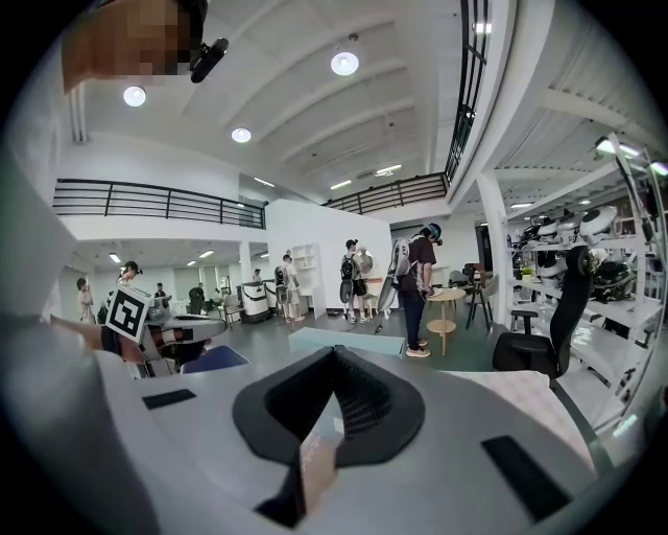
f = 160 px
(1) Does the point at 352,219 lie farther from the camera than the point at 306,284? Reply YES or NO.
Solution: NO
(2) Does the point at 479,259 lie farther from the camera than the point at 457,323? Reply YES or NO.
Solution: YES
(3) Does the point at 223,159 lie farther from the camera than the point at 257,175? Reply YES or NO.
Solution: NO
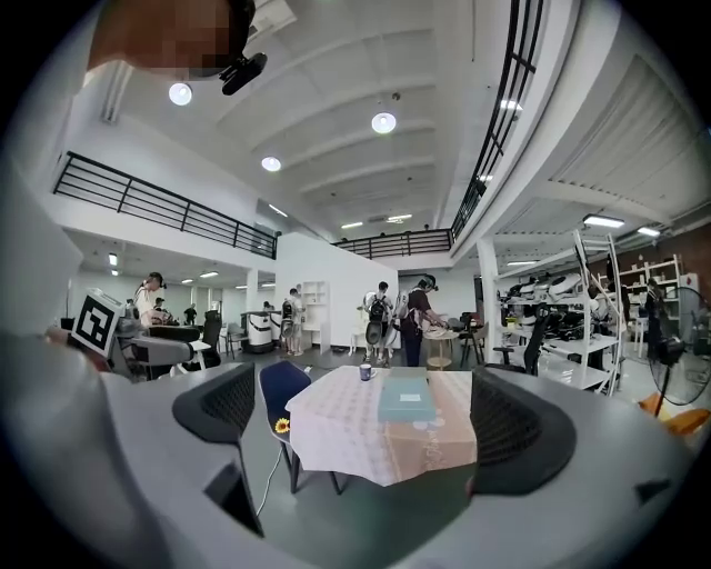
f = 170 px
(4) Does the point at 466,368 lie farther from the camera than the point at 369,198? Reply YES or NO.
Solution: NO
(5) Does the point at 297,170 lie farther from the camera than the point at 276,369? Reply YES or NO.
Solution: YES
